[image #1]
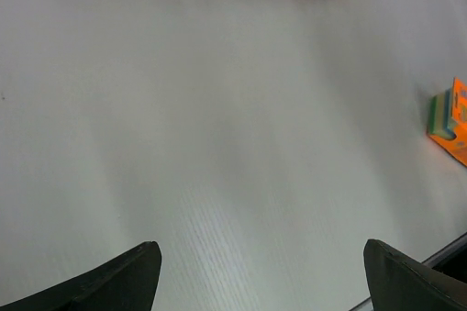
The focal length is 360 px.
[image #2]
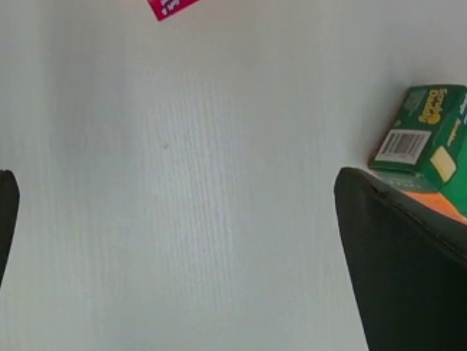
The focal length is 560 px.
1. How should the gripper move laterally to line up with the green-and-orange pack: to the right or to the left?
right
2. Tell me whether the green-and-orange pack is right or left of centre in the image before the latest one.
right
